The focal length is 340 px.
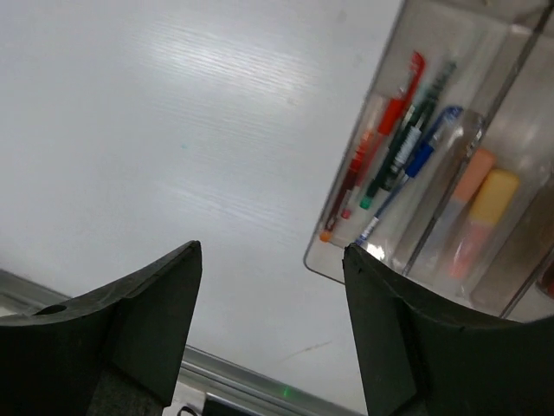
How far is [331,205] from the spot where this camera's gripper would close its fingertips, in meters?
0.182

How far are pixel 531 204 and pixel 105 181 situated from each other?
42.2cm

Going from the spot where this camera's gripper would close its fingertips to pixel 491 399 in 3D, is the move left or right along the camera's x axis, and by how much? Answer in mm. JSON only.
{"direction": "right", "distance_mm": 35}

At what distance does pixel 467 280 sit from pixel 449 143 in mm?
127

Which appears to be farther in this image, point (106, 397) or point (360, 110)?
point (360, 110)

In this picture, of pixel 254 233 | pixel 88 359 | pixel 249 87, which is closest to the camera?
pixel 88 359

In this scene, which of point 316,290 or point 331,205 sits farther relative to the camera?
point 316,290

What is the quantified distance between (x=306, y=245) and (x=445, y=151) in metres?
0.155

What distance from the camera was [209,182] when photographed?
35.0 centimetres

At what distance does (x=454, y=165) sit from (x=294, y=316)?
0.744 ft

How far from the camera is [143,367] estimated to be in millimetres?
90

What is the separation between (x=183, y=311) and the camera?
4.87 inches

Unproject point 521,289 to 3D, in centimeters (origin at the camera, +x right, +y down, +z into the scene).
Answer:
(20.1, 7.1, 28.4)

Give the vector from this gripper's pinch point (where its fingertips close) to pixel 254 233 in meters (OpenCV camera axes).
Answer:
(-0.025, 0.010, 0.208)

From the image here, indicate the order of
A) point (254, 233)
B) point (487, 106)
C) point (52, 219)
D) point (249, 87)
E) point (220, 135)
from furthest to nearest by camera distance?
point (52, 219) → point (254, 233) → point (220, 135) → point (249, 87) → point (487, 106)

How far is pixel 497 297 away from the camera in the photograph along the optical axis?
30.0cm

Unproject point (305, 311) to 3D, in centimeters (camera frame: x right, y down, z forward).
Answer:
(2.3, 11.6, 37.3)

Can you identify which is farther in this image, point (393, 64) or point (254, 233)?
point (254, 233)

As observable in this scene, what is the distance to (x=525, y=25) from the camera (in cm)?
24.1

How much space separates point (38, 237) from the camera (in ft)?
1.450

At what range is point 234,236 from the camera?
36.4 cm

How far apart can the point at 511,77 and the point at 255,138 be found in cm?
21.2

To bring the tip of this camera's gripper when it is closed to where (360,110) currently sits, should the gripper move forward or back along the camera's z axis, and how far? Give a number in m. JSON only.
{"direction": "forward", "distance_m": 0.141}

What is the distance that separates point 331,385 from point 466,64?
0.359 metres

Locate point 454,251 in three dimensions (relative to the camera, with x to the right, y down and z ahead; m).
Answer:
(0.149, 0.040, 0.296)

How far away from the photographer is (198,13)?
0.975ft

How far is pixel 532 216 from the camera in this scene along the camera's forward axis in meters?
0.274
